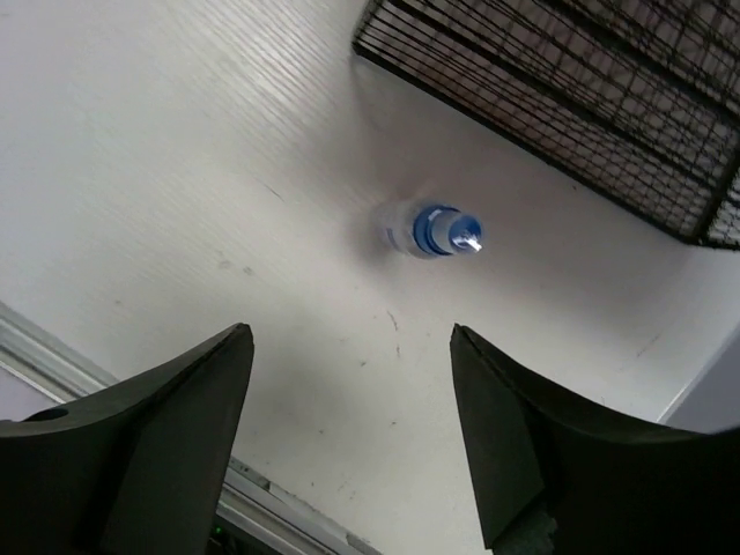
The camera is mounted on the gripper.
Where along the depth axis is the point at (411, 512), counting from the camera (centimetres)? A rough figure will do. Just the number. 34
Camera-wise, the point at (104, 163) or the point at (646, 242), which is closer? point at (104, 163)
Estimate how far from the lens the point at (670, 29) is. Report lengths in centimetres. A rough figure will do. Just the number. 32
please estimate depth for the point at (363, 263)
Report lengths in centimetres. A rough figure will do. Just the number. 30
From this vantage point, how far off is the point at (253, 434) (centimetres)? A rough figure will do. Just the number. 31
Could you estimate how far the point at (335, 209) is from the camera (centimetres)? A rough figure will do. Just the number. 30
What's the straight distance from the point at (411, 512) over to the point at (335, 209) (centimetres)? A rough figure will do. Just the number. 23
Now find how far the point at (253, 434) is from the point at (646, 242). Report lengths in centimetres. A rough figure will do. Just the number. 32
